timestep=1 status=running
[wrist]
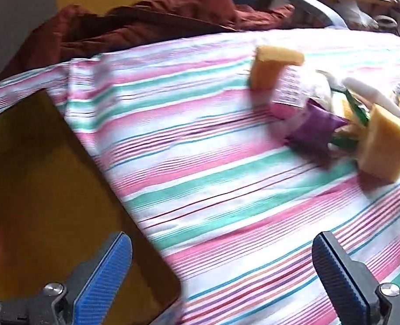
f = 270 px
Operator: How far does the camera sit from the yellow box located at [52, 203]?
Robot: 24.2 centimetres.
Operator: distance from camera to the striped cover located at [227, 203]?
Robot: 24.4 centimetres.
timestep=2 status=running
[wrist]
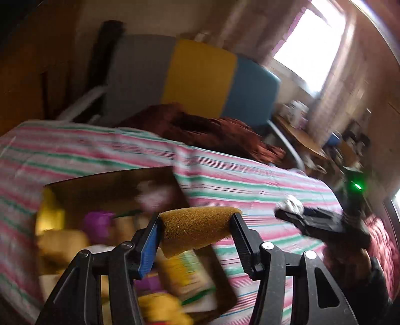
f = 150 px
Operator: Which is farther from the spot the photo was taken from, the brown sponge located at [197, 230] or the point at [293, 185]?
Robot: The point at [293, 185].
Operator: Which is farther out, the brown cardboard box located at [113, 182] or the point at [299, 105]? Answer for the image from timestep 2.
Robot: The point at [299, 105].
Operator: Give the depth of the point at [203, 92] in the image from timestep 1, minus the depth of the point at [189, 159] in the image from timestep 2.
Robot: -8.1 centimetres.
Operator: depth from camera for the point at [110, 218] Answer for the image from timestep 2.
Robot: 23.1 centimetres.
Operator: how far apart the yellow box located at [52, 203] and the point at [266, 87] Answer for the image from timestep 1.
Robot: 30.6 centimetres.
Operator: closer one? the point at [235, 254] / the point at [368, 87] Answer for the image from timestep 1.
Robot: The point at [235, 254].
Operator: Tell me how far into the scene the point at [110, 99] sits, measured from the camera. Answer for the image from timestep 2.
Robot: 76.4 centimetres.
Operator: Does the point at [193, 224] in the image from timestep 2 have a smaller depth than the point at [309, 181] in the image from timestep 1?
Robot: Yes.
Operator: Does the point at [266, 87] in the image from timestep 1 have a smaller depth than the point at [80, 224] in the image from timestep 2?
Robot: No.
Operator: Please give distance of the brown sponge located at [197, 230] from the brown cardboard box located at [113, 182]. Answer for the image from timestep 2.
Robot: 22.7 centimetres.
